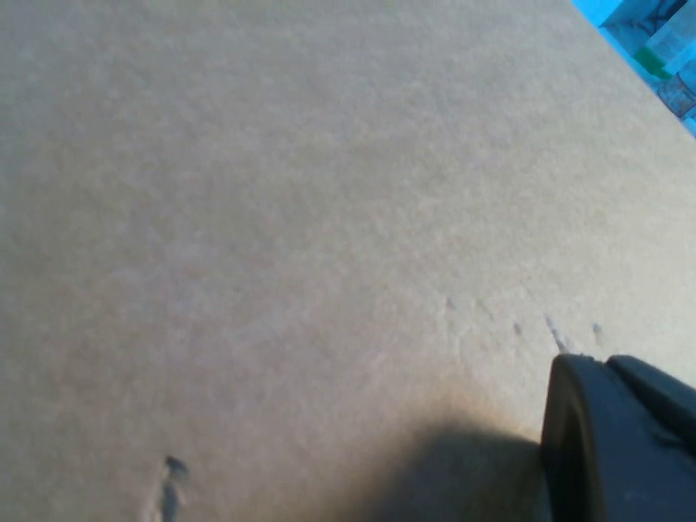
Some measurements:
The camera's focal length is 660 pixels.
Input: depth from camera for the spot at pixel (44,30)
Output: 0.135 m
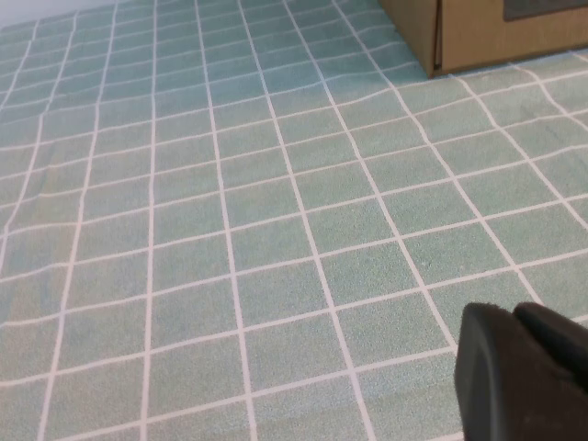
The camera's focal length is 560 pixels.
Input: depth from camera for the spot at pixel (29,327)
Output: 0.255 m
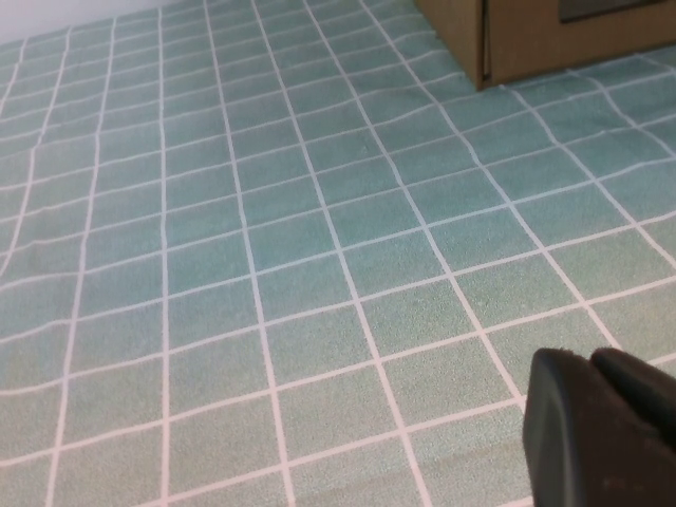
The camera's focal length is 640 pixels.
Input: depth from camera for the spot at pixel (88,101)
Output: 0.447 m
